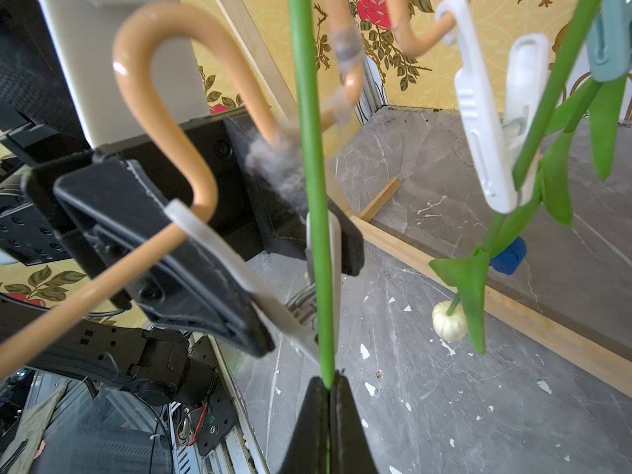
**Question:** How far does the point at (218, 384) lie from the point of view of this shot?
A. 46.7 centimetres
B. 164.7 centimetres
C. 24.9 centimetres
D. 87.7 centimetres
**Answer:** A

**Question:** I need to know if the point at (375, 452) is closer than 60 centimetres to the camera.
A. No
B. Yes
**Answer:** B

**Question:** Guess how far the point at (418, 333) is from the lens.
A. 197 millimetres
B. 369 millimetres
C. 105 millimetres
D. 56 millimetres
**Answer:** B

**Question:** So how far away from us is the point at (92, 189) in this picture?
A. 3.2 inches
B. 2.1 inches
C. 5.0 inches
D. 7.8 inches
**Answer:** A

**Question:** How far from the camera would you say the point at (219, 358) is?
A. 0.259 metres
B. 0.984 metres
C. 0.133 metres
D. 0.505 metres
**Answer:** D

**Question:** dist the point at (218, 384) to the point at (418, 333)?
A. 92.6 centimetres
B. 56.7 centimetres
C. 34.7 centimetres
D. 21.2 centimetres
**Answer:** C

